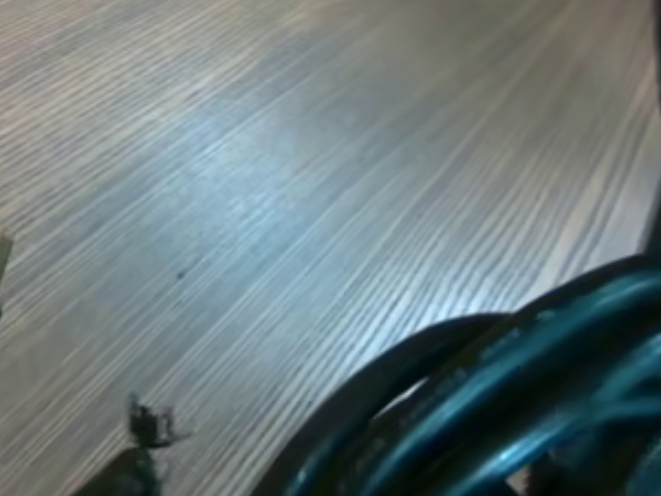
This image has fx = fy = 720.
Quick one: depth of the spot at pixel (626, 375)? 3.6 inches
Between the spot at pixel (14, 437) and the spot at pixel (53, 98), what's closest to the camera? the spot at pixel (14, 437)
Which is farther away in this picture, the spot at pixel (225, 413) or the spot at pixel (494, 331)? the spot at pixel (225, 413)
